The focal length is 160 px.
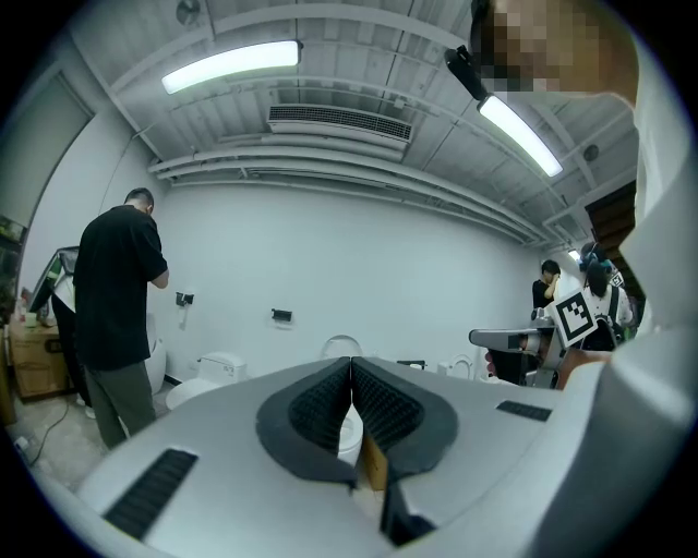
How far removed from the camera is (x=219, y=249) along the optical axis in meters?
1.50

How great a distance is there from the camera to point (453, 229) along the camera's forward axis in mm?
1897

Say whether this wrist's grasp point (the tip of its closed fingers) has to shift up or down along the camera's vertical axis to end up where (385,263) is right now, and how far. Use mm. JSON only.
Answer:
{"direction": "up", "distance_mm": 209}

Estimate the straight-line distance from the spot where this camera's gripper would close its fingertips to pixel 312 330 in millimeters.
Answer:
1475

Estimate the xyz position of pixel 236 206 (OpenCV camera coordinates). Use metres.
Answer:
(-1.310, -0.840, 1.618)

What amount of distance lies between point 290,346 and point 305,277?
67.0 cm

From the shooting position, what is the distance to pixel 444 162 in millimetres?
1511

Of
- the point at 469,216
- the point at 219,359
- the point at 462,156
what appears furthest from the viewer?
the point at 469,216

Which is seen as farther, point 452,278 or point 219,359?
point 452,278

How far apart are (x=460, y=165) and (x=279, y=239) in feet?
7.29

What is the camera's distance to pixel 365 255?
1676 millimetres

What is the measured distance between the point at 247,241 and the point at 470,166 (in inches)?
105.08

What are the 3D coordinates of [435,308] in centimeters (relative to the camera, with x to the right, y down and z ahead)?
(94.7, 33.6, 164.3)

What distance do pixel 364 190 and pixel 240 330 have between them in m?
2.00

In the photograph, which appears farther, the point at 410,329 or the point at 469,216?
the point at 469,216

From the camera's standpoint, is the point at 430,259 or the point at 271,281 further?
the point at 430,259

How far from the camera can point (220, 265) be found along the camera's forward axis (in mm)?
1475

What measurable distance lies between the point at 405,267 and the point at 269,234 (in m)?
1.47

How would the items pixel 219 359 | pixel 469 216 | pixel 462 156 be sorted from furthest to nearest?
pixel 469 216, pixel 462 156, pixel 219 359

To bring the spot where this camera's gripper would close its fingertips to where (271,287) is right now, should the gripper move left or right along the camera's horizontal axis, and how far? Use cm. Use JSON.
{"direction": "left", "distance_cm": 75.5}

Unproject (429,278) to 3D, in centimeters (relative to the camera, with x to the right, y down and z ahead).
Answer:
(89.4, 0.4, 170.8)

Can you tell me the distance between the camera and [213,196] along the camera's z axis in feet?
5.28

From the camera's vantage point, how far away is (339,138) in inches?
48.95

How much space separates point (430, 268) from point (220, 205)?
2582 mm

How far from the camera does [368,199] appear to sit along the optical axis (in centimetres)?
182.1

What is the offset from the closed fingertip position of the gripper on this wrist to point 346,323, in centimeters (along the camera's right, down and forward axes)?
(-2.6, 37.4, 141.0)

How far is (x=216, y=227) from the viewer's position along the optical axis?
5.059 ft
